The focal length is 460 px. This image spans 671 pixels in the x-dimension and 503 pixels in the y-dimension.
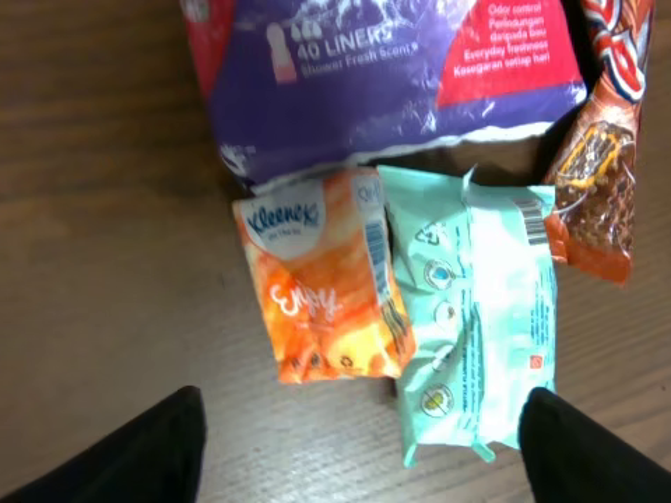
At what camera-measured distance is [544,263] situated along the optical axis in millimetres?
174

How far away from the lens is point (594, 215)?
0.619ft

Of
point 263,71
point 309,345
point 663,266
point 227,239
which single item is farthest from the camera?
point 663,266

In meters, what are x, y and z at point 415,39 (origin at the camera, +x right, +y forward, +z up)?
(0.025, 0.140, 0.066)

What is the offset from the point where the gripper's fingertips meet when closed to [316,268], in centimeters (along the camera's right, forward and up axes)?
(-1.1, 6.1, 2.8)

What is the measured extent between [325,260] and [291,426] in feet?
0.28

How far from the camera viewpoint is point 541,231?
17.4 centimetres

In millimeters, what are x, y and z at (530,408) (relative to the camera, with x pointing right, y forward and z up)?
(39, 88, -31)

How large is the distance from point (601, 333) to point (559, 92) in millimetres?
129

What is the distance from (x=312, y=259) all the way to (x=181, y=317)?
7.0 centimetres

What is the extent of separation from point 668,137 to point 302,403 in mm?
225

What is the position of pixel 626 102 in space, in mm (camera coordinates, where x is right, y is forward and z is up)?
(119, 178, 61)

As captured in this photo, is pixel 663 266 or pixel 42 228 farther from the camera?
pixel 663 266

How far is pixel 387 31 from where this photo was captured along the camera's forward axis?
13.9 centimetres

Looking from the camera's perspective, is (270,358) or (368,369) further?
(270,358)

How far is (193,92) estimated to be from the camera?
0.621 ft

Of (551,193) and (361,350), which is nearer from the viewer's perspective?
(361,350)

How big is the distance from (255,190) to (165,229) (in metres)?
0.05

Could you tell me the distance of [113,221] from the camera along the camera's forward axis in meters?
0.19

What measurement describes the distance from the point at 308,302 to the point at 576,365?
146 millimetres

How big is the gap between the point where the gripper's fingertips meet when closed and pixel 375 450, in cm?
12.4

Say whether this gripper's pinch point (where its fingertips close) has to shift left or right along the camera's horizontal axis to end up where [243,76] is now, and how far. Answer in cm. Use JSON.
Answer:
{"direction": "left", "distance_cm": 3.2}

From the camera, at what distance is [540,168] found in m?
0.21

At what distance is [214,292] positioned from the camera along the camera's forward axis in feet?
0.63

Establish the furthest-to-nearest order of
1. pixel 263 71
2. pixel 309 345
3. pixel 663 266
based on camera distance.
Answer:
pixel 663 266 > pixel 309 345 > pixel 263 71

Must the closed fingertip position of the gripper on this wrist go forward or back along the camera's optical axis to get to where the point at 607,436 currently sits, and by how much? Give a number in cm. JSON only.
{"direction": "back", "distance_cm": 2.7}

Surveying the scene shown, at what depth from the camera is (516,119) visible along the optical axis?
0.16 m
